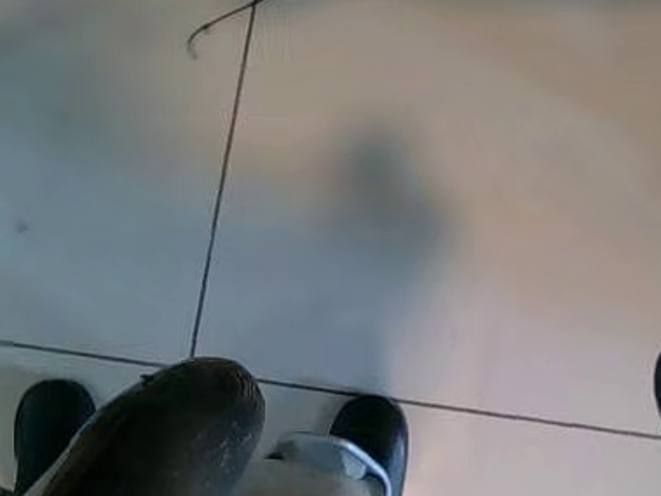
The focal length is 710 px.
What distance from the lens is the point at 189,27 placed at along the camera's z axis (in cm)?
68.3

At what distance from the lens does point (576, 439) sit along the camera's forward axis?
0.602m

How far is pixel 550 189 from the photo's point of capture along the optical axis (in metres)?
0.632

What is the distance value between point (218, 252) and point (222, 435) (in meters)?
0.544

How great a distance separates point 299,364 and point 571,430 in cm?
25.5

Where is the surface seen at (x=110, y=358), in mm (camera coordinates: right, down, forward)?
(-188, 96, 610)

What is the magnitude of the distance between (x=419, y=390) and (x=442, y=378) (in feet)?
0.074

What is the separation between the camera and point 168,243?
62.9 cm

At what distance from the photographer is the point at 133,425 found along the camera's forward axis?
7.8 centimetres

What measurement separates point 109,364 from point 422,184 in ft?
1.040

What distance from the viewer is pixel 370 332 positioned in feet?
1.983

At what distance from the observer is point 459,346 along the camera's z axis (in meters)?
0.598

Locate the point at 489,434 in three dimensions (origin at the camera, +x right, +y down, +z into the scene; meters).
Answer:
(0.144, 0.169, 0.609)

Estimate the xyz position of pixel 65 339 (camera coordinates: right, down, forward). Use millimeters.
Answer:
(-226, 80, 613)

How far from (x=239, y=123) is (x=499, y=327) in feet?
0.979

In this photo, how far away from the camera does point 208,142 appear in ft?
2.125

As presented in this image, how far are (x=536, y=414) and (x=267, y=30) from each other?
43.0 cm

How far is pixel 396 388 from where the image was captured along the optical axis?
1.939 ft
